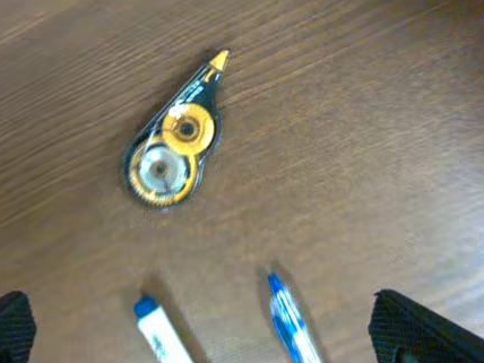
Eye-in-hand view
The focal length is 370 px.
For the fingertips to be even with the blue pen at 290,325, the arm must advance 76 mm.
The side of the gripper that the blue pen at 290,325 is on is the right.
